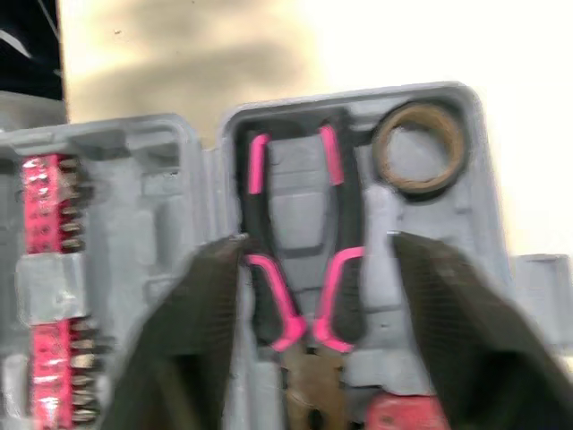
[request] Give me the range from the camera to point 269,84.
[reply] ~0.178 m
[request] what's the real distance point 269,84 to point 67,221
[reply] ~0.119 m
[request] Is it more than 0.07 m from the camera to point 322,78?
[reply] yes
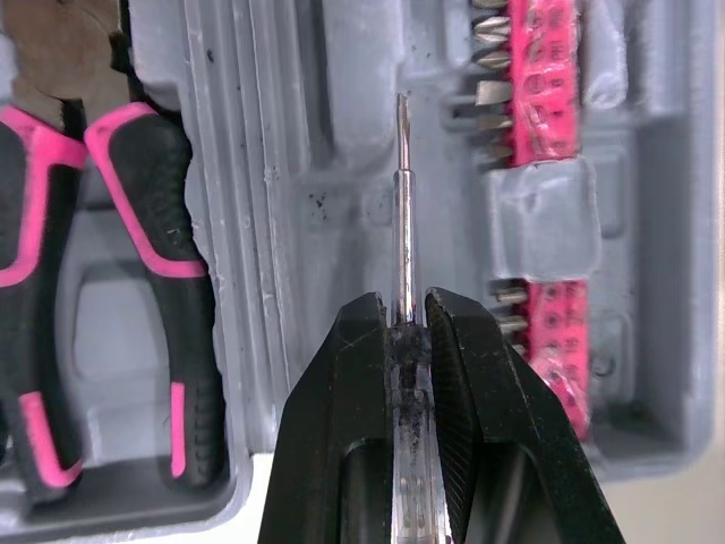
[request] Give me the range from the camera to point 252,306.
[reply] ~0.118 m
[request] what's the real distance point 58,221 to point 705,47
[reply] ~0.177 m
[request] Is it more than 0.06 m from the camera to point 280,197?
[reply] yes
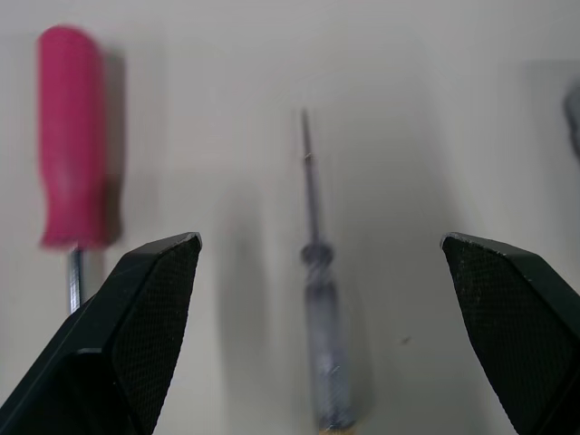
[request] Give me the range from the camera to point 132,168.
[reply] ~0.149 m
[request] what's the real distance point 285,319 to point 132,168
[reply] ~0.089 m
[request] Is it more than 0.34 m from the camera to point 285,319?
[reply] no
